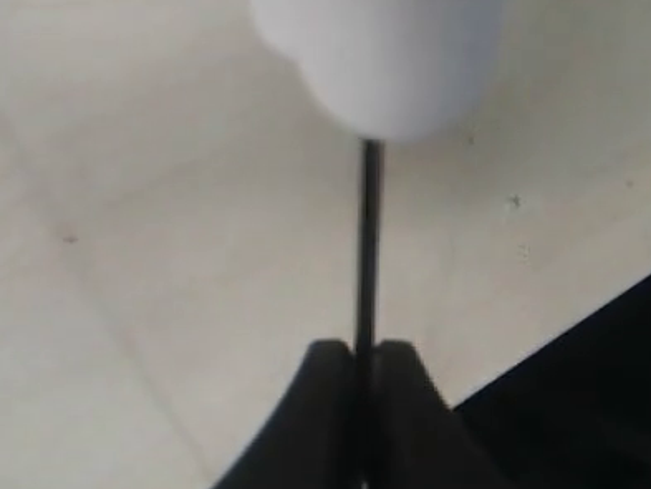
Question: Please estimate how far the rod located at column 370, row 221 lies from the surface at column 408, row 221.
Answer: 0.4 in

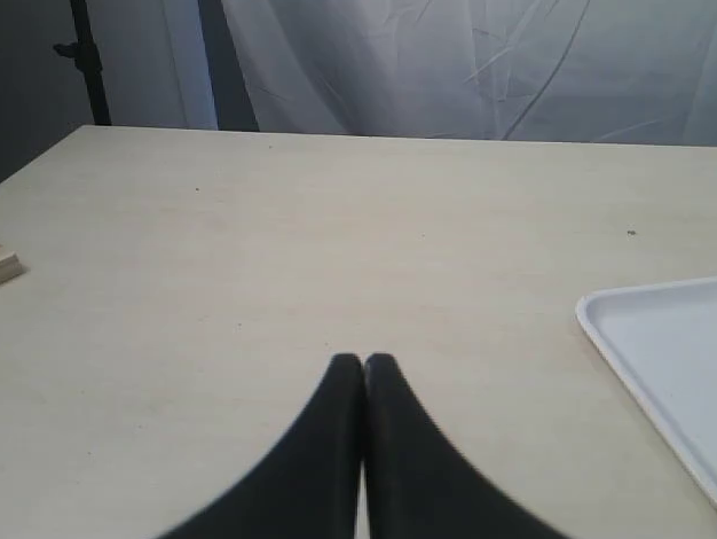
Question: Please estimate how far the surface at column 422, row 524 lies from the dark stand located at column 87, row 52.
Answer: 29.8 in

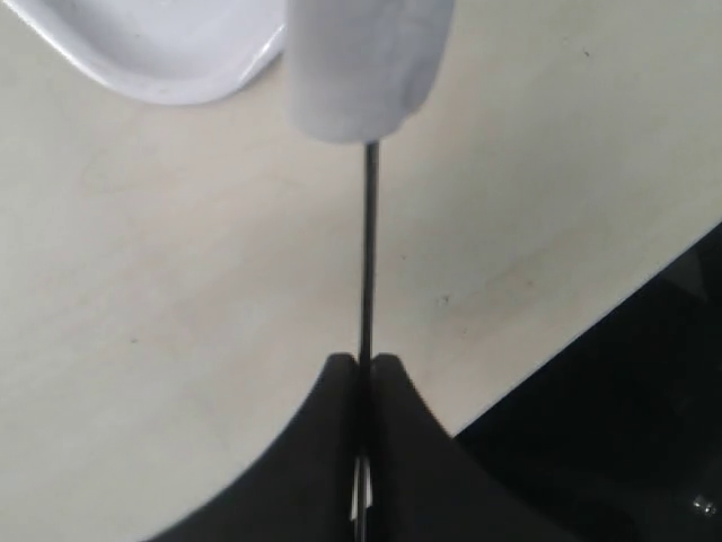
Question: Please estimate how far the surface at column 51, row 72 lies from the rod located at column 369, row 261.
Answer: 4.0 in

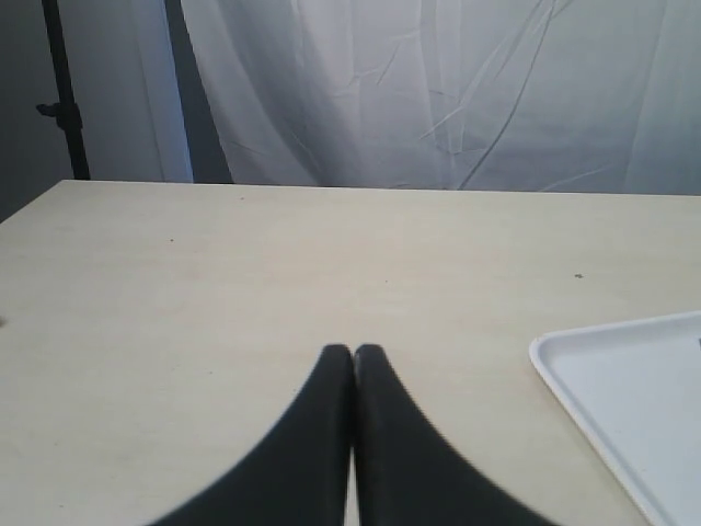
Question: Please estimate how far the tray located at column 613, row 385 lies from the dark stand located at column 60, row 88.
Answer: 27.7 in

